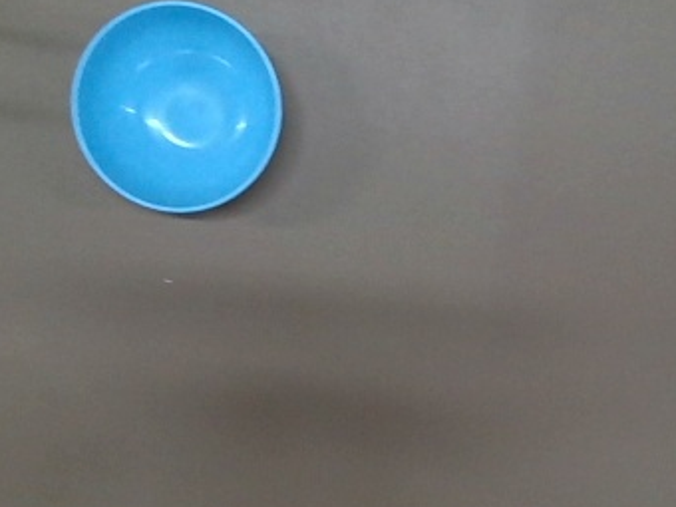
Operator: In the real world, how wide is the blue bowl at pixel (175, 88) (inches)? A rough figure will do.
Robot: 5 inches
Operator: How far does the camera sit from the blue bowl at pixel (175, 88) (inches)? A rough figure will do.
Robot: I'd estimate 21 inches.
